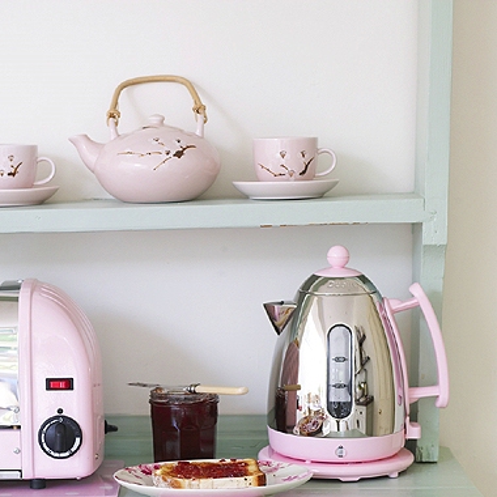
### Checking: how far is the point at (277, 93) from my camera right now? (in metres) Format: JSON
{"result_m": 1.857}

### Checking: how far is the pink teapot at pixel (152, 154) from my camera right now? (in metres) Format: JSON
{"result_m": 1.735}

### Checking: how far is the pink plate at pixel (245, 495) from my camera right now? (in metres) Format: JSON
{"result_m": 1.617}

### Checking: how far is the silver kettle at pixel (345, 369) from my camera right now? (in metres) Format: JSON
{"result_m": 1.718}

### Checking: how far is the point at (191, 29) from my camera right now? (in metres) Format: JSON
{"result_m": 1.851}

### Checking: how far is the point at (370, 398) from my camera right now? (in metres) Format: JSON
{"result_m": 1.723}

